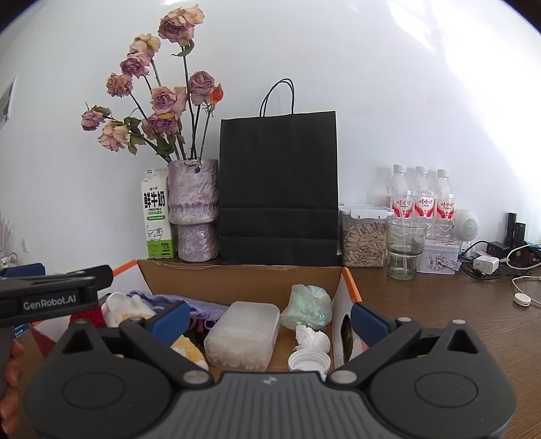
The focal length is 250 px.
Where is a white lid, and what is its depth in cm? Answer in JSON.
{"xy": [310, 361], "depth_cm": 23.0}
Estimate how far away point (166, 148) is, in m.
0.525
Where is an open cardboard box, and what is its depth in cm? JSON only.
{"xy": [243, 280], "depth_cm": 35.5}
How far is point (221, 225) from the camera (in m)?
0.552
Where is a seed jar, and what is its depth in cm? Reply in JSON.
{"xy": [363, 241], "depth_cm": 50.5}
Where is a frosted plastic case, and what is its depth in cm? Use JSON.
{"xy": [243, 332], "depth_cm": 23.8}
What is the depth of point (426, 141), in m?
0.513
